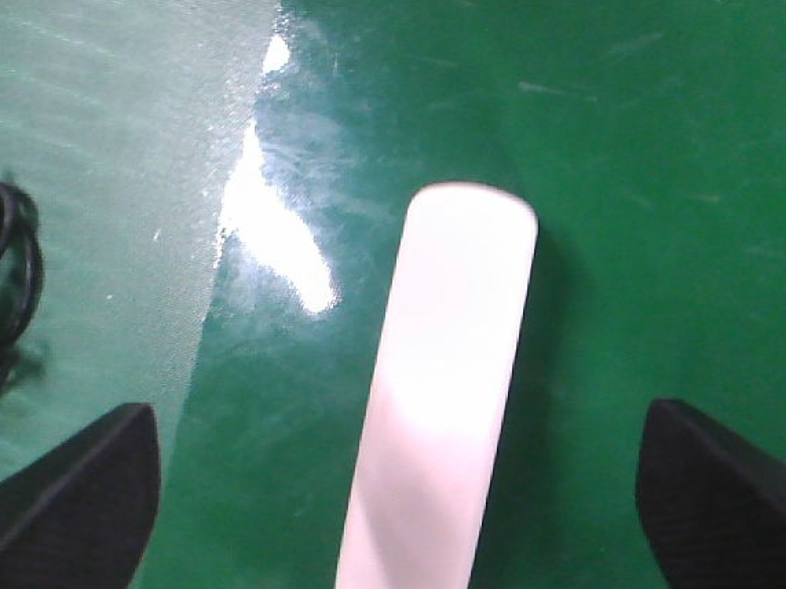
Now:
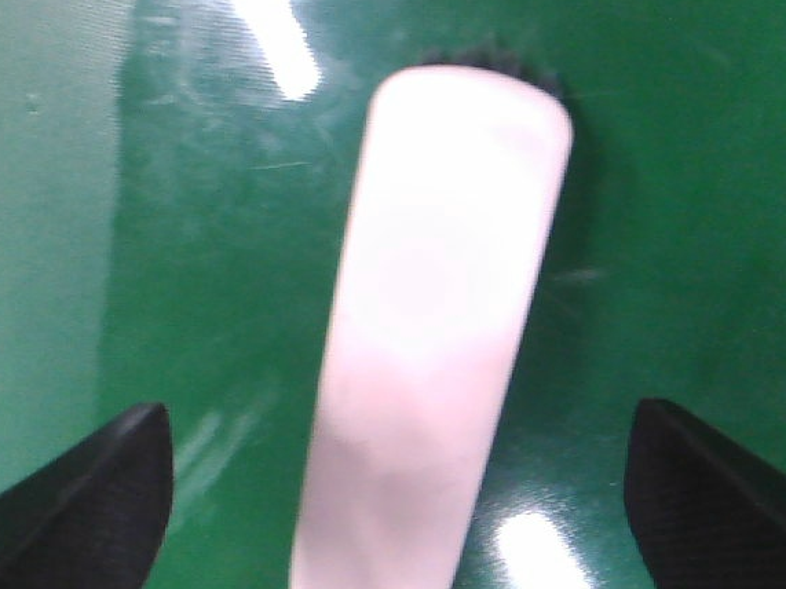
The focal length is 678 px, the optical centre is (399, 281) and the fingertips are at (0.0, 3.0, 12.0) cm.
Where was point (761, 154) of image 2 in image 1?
[684, 268]
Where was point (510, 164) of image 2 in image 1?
[497, 243]
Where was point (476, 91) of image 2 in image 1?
[474, 198]
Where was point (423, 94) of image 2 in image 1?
[441, 200]
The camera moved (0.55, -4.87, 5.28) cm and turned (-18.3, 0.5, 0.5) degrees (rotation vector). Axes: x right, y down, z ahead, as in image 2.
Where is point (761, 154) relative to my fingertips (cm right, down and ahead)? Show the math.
Match in image 1: (684, 268)
Lens distortion: small
Corrected for the turn = (684, 268) rotated by (18.3, -0.5, -0.5) degrees = (693, 40)
Shift in y = 40 - 154 = -114 px
Pixels from centre = 40 - 281 = -241 px
Depth = (focal length × move down - pixels from centre × move ahead) / shift = (678 × (-4.87) - (-241) × 5.28) / (-114) = (-3301.86 - (-1272.48)) / (-114) = -2029.38 / (-114) = 17.8 cm
Right of the camera = (x - centre x) × depth / focal length = (761 - 399) × 17.8 / 678 = 9.5 cm
Down from the camera = (y - centre y) × depth / focal length = (154 - 281) × 17.8 / 678 = -3.3 cm
Offset = (right, down, depth) - fingertips = (9.5, -3.3, 17.8) - (0.0, 3.0, 12.0) = (9.5, -6.3, 5.8) cm
Between the fingers? no
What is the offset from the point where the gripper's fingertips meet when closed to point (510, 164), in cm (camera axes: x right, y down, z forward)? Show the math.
Match in image 1: (497, 243)
Lens distortion: small
Corrected for the turn = (497, 243) rotated by (18.3, -0.5, -0.5) degrees = (497, 13)
Shift in y = 13 - 164 = -151 px
Pixels from centre = 13 - 281 = -268 px
Depth = (focal length × move down - pixels from centre × move ahead) / shift = (678 × (-4.87) - (-268) × 5.28) / (-151) = (-3301.86 - (-1415.04)) / (-151) = -1886.82 / (-151) = 12.5 cm
Right of the camera = (x - centre x) × depth / focal length = (510 - 399) × 12.5 / 678 = 2.0 cm
Down from the camera = (y - centre y) × depth / focal length = (164 - 281) × 12.5 / 678 = -2.2 cm
Offset = (right, down, depth) - fingertips = (2.0, -2.2, 12.5) - (0.0, 3.0, 12.0) = (2.0, -5.2, 0.5) cm
Between the fingers? no
